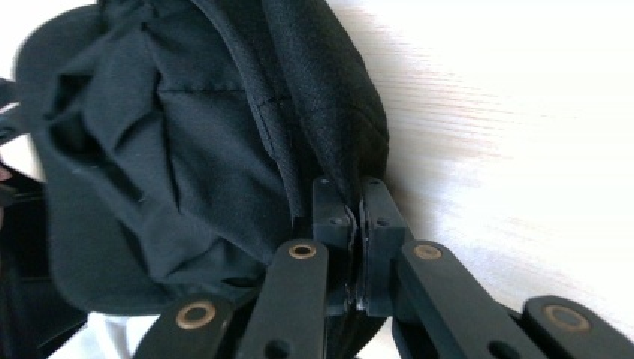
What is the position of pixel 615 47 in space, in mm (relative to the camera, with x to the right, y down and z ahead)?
(96, -42, 104)

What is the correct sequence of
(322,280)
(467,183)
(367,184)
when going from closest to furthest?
(322,280) < (367,184) < (467,183)

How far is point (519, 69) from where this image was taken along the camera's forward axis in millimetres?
118

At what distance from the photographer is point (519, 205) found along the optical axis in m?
0.129

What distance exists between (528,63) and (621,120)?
3.4 cm

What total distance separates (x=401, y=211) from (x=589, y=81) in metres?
0.086

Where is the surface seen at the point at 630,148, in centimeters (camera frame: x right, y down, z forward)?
(10.5, -1.0, 10.8)

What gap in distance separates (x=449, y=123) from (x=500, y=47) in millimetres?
33

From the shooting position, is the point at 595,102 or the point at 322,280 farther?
the point at 595,102

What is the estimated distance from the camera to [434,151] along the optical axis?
0.142m

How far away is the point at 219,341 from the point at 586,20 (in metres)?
0.141

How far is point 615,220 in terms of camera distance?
114mm

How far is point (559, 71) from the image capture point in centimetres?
11.3

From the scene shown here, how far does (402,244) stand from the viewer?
0.077 metres

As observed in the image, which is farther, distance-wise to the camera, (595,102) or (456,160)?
(456,160)

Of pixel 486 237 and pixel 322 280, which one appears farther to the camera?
pixel 486 237

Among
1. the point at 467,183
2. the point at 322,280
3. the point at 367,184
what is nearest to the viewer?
the point at 322,280

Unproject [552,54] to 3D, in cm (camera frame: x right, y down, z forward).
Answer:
(8.2, -4.3, 11.2)

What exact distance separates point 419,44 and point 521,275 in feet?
0.347

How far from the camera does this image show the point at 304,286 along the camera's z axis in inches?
2.43

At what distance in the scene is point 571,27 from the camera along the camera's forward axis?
0.355 ft

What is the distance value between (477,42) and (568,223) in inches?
3.02

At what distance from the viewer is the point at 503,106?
0.407ft
